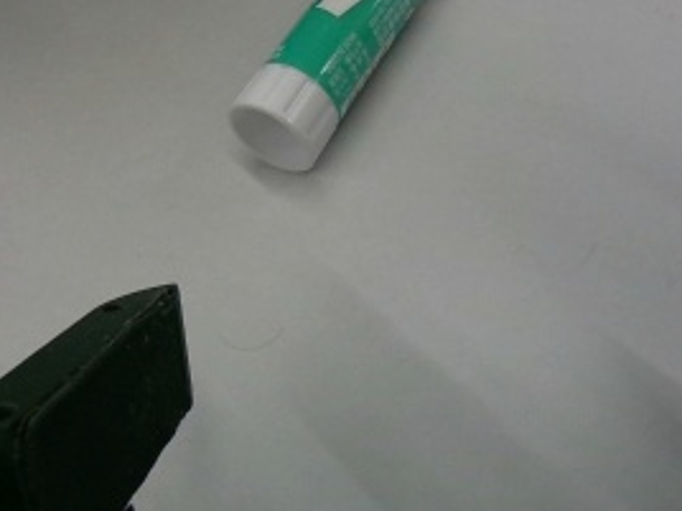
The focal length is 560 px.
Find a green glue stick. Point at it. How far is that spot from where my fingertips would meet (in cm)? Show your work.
Where the fingertips would meet: pixel (447, 296), depth ≈ 11.2 cm
Green glue stick: pixel (291, 108), depth ≈ 13.6 cm
Forward = object depth − fingertip depth = 13.6 − 11.2 = 2.4 cm
Right of the fingertips ≈ -3.6 cm
Down from the fingertips ≈ -4.5 cm
Total distance = √(forward² + right² + down²) = √(2.4² + (-3.6)² + (-4.5)²) = 6.2 cm
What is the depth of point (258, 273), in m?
0.139
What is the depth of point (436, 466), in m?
0.111
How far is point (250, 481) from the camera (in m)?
0.114
